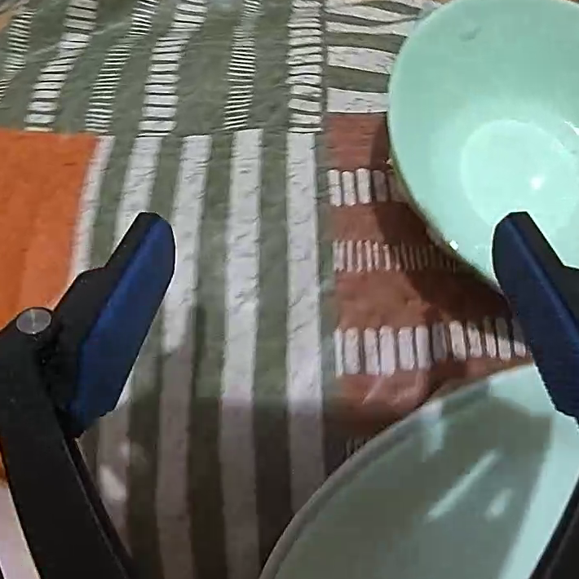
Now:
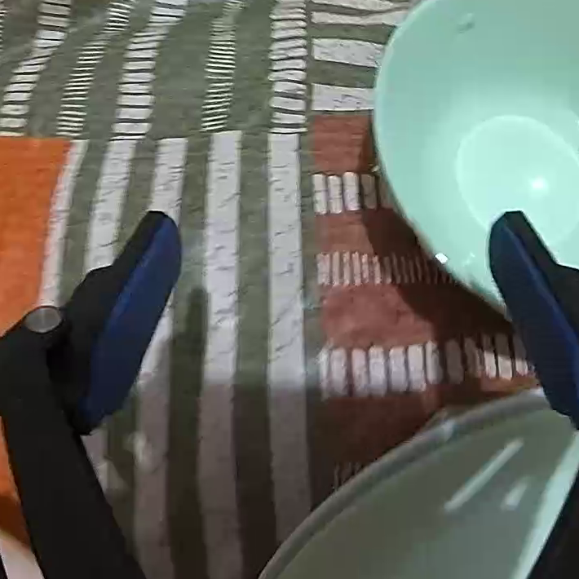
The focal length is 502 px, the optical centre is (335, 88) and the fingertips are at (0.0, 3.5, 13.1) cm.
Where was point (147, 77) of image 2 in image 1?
[171, 79]
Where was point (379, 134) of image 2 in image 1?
[392, 133]
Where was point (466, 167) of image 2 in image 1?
[470, 166]
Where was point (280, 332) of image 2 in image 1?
[297, 314]
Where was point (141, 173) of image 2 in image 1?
[167, 167]
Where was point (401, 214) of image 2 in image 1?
[411, 205]
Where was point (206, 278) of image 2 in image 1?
[228, 264]
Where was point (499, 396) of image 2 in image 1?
[498, 372]
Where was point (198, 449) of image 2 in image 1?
[219, 424]
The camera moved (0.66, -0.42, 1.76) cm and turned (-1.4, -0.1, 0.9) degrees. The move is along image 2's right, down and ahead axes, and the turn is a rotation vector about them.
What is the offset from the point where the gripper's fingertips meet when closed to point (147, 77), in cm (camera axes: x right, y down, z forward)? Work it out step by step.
Match in image 1: (171, 79)
Lens distortion: too large to triangulate
Estimated depth ≈ 22.1 cm
Right of the camera ≈ -8.7 cm
Down from the camera ≈ -0.5 cm
Offset = (right, down, depth) − fingertips = (-8.7, -0.5, 22.1) − (0.0, 3.5, 13.1) = (-8.7, -4.0, 9.0) cm
Between the fingers? no
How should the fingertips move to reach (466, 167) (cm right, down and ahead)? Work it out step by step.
Match in image 1: (470, 166)
Lens distortion: small
With the camera's turn undone = (470, 166) rotated by (1.4, 0.1, -0.9) degrees = (472, 151)
Shift in y = 151 − 167 = -16 px
Pixels from centre = 151 − 88 = 63 px
Depth = (focal length × move down − pixels from centre × move ahead) ÷ shift = (502 × (-0.42) − 63 × 1.76) ÷ (-16) = (-210.84 − 110.88) ÷ (-16) = -321.72 ÷ (-16) = 20.1 cm
Right of the camera ≈ 5.4 cm
Down from the camera ≈ 3.3 cm
Offset = (right, down, depth) − fingertips = (5.4, 3.3, 20.1) − (0.0, 3.5, 13.1) = (5.4, -0.2, 7.0) cm
Between the fingers? no
